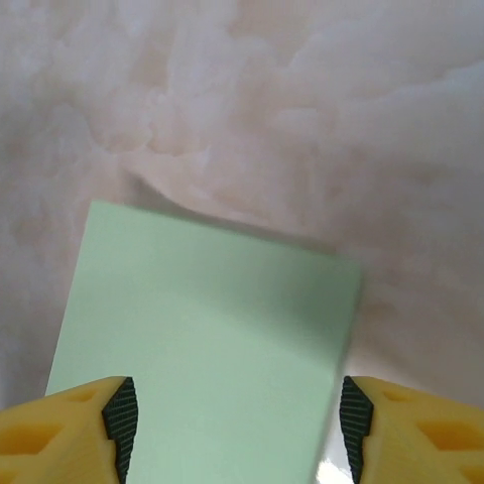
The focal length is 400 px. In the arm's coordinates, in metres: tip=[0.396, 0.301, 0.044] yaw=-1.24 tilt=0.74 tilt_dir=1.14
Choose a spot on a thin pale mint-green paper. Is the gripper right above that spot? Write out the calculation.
Thin pale mint-green paper: at (227, 325)
Going straight down, the gripper lands at: (296, 366)
Offset right in the image ≈ -0.025 m
Offset up in the image ≈ 0.010 m
Image right, in the arm's axes = (cos(yaw), sin(yaw)) = (cos(-1.24), sin(-1.24)) = (0.325, -0.946)
Image up, in the arm's axes = (-sin(yaw), cos(yaw)) = (0.946, 0.325)
Move = offset right · image right + offset up · image up = -0.025 · (0.325, -0.946) + 0.010 · (0.946, 0.325) = (0.001, 0.027) m
New position = tip + move = (0.396, 0.301) + (0.001, 0.027) = (0.397, 0.328) m
Length of the move = √(0.001² + 0.027²) = 0.027 m
Lined up (within 0.02 m)? 0.027 ≥ 0.02, so no
